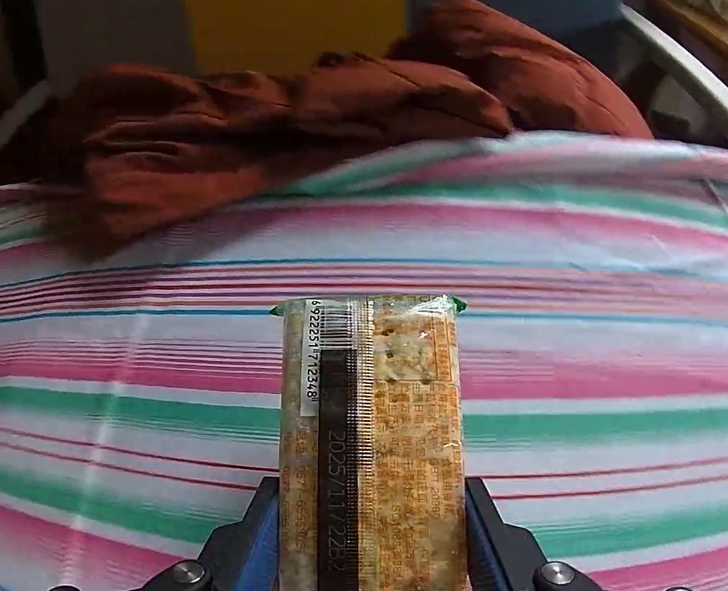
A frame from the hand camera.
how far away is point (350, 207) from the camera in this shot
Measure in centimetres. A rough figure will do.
27 centimetres
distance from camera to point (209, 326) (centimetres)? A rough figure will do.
23 centimetres
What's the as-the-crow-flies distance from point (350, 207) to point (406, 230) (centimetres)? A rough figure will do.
4 centimetres
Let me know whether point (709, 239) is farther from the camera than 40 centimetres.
no
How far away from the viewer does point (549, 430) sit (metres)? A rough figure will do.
0.18 metres
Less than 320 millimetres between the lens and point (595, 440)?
yes
